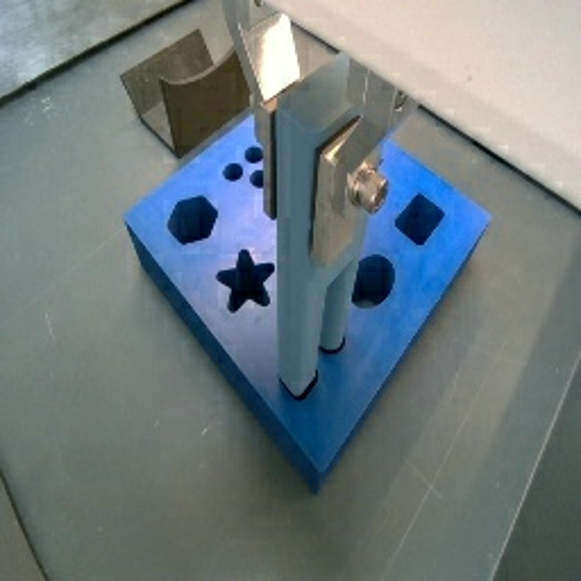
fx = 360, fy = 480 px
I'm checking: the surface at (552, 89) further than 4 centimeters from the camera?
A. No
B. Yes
B.
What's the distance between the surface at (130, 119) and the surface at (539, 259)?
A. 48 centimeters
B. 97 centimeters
A.
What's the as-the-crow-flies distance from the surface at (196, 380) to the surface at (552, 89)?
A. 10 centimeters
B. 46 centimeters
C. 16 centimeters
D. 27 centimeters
D.
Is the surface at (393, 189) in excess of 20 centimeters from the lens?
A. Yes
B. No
A.
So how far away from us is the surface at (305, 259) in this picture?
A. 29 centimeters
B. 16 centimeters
B.
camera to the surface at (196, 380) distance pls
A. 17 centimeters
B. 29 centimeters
B.
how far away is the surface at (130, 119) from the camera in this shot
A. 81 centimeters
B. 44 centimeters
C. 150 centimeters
B.
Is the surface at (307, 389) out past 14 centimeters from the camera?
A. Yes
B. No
A.
